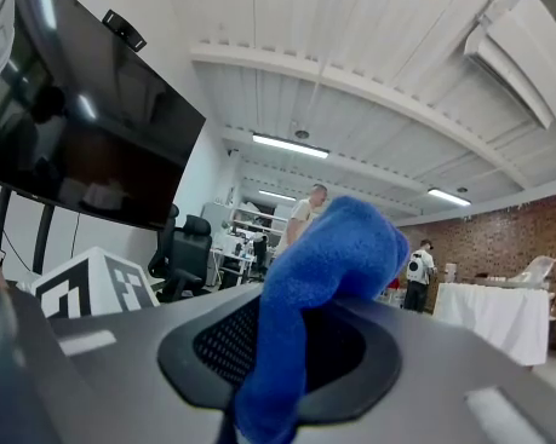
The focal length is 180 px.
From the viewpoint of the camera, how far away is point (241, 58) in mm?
1377

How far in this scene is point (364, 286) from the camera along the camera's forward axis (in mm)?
85

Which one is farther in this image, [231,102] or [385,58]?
[231,102]

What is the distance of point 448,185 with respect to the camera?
2920 millimetres

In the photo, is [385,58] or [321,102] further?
[321,102]

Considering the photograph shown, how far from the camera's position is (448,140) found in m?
1.82

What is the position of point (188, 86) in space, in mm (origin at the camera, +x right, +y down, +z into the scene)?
(-1087, -1564, 1680)

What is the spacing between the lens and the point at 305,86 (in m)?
1.80

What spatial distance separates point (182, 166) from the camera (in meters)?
0.91

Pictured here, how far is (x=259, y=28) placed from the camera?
1153 mm

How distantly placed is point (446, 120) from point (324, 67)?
1.63 metres

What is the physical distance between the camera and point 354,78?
4.714 ft

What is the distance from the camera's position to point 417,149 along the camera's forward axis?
2.27 meters

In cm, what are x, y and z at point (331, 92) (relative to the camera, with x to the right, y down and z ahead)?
(63.6, -153.6, 179.3)

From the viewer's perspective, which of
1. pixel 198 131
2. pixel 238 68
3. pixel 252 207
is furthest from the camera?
pixel 252 207

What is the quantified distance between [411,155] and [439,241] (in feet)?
9.06

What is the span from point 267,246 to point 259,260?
0.37 meters

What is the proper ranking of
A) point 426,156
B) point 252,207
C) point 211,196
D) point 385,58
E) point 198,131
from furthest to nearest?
point 252,207 > point 211,196 > point 426,156 > point 385,58 > point 198,131

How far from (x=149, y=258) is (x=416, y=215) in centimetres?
600.6

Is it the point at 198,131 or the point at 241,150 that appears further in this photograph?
the point at 241,150

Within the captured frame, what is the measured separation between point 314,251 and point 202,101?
113.78 inches

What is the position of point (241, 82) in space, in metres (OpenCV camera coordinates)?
(-0.495, -1.795, 1.945)

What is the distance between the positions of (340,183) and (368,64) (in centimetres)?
313.3
